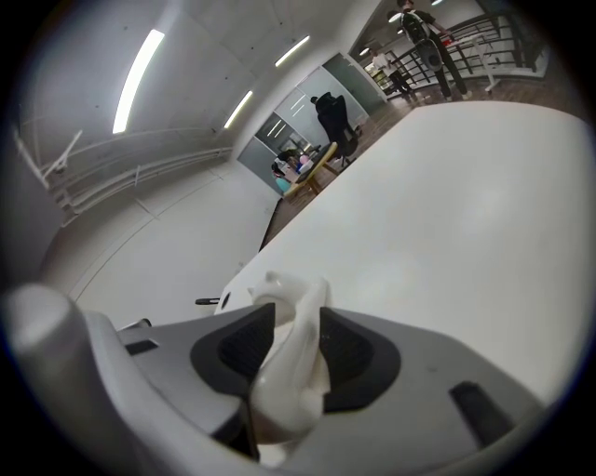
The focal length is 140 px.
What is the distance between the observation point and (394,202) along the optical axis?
0.505ft

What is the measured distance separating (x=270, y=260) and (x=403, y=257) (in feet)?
0.963

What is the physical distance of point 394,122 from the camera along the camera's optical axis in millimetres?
1928

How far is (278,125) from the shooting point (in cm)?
408.2

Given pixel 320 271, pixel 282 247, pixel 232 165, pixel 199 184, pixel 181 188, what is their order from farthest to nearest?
pixel 232 165
pixel 199 184
pixel 181 188
pixel 282 247
pixel 320 271

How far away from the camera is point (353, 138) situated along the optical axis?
5.013 feet

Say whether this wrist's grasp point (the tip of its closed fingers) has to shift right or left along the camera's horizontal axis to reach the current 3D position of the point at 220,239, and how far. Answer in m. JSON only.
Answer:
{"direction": "left", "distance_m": 1.580}

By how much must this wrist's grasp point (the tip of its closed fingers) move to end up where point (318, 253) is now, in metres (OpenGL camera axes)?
(0.042, 0.028, -0.113)

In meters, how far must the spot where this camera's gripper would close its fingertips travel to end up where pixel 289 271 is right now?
0.149

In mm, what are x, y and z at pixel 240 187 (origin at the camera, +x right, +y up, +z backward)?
(-1867, 1676, -4348)

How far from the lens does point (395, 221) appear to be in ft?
0.456

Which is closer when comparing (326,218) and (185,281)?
(326,218)

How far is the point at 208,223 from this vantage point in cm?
268.3

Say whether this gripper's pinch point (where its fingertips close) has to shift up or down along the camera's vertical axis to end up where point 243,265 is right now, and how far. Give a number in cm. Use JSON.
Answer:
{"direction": "down", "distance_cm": 52.2}

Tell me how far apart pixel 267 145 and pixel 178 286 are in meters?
5.046

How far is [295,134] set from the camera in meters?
4.229

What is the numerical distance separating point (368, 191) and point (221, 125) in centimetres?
599.6

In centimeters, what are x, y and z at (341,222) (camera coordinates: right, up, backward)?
(7.2, 2.4, -22.0)

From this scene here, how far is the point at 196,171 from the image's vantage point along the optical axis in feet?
10.505

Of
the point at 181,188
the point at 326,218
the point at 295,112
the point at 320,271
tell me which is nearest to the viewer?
the point at 320,271

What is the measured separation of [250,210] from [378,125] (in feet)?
13.276

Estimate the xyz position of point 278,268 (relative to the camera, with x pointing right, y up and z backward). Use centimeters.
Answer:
(-3.8, -6.5, -29.3)

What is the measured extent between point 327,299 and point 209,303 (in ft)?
6.616

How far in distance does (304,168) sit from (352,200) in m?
0.798

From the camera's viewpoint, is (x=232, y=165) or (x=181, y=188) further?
(x=232, y=165)

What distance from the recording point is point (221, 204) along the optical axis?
10.670 feet
